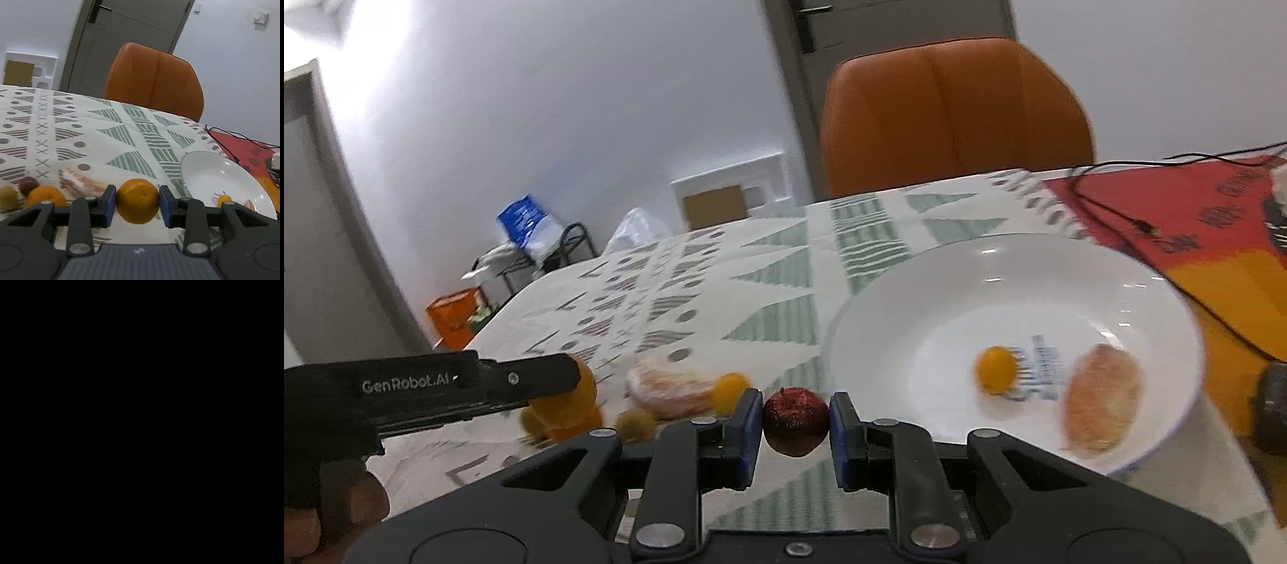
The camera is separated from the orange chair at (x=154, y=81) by 784 mm.
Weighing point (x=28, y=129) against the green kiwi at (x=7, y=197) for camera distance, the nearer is the green kiwi at (x=7, y=197).
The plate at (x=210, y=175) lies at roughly 352 mm from the camera.
